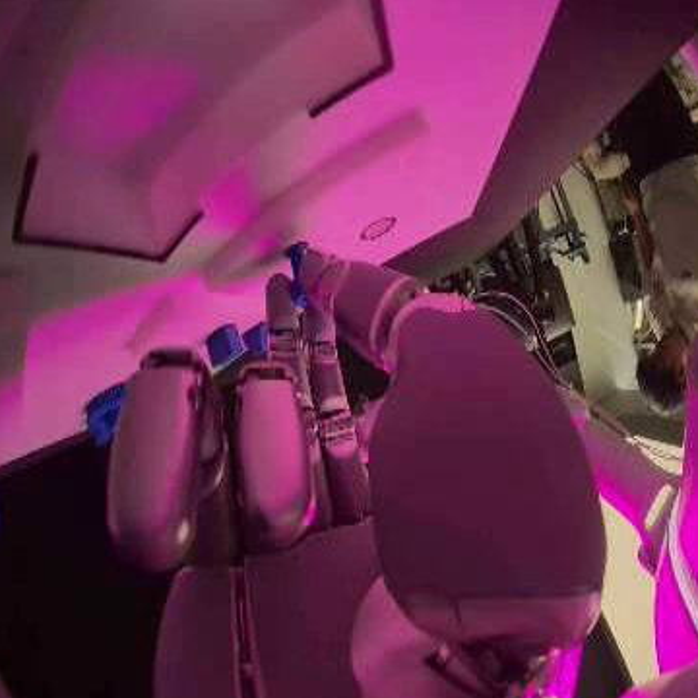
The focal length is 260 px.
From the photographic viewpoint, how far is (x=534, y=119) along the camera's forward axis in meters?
0.098

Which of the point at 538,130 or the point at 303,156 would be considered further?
the point at 538,130

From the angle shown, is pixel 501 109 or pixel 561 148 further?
pixel 561 148

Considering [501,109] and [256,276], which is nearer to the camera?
[501,109]

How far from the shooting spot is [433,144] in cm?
10.1

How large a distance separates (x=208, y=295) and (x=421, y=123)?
11.6cm

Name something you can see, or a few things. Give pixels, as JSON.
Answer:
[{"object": "board", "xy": [212, 99]}]

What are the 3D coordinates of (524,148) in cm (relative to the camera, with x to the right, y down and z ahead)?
(11.0, -10.7, 12.7)

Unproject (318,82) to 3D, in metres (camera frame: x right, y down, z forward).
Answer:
(-0.007, -0.040, 0.040)

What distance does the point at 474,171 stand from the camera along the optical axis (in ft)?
0.454

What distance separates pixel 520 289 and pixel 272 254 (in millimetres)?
567

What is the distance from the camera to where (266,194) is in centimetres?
8.3

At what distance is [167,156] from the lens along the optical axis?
3.8 centimetres

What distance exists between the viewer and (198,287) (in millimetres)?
112

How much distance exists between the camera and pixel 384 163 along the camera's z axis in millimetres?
100

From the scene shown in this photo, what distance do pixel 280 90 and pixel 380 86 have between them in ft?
0.129

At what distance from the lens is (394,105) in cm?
7.2

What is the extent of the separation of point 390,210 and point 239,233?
88mm
